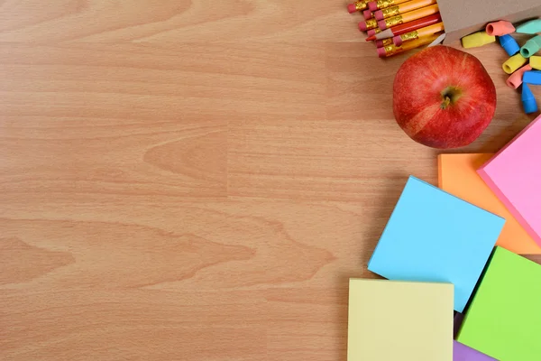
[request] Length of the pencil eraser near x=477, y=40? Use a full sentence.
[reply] Along its longest axis, the pencil eraser near x=477, y=40 measures 0.025 m.
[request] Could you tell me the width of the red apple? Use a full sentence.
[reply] The red apple measures 0.073 m across.
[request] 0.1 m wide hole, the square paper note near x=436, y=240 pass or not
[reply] yes
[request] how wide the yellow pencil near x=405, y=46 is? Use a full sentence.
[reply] The real width of the yellow pencil near x=405, y=46 is roughly 0.006 m.
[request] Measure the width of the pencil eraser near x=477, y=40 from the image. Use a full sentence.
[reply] The real width of the pencil eraser near x=477, y=40 is roughly 0.010 m.
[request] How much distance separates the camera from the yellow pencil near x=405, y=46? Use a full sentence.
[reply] The estimated depth of the yellow pencil near x=405, y=46 from the camera is 0.600 m.
